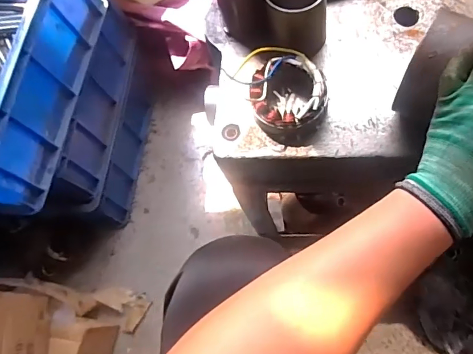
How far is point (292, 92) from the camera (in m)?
0.444
